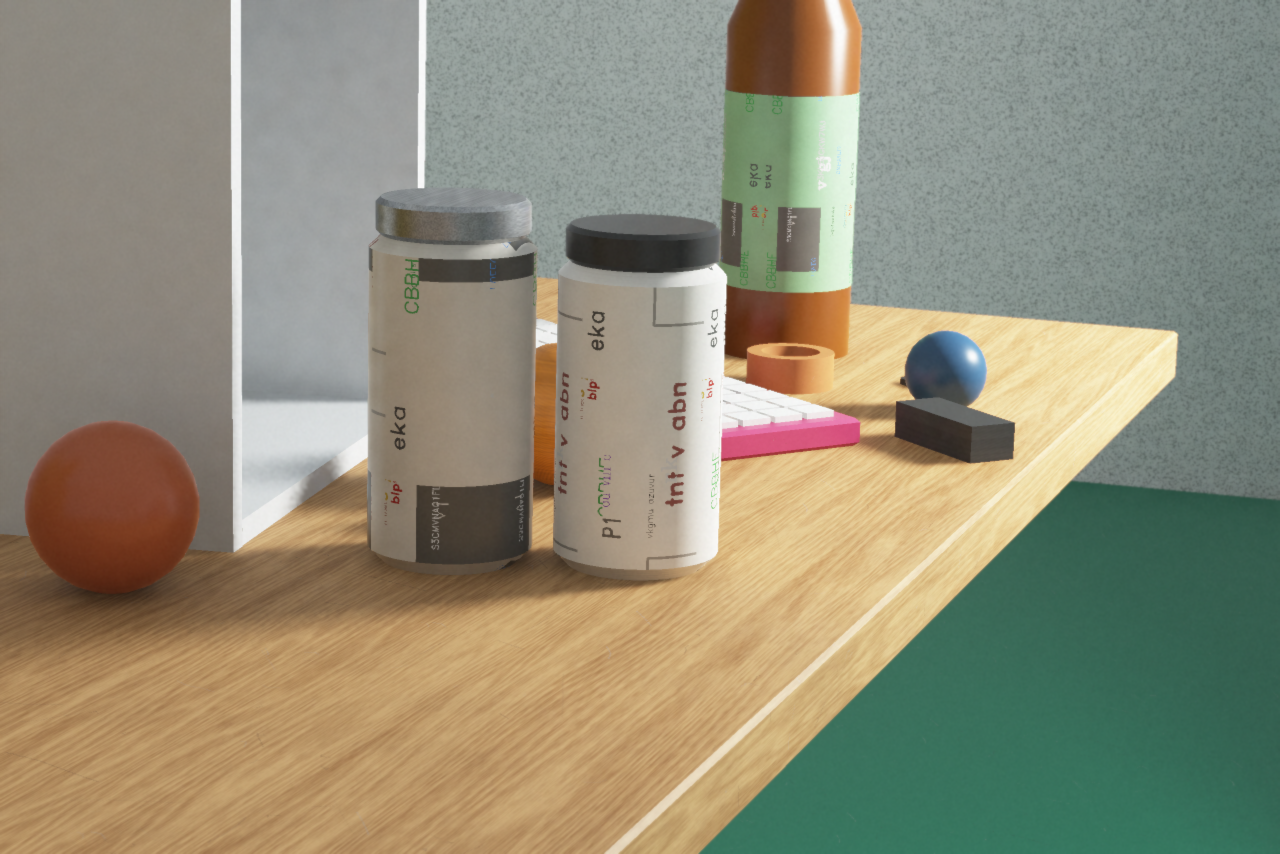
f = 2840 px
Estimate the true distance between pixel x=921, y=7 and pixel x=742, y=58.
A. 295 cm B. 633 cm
A
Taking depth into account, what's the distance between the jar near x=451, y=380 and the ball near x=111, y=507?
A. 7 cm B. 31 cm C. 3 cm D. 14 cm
D
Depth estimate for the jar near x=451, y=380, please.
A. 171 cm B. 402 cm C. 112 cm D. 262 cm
C
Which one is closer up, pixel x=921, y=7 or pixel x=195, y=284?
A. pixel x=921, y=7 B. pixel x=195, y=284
B
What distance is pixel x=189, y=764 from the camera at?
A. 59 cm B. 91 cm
B
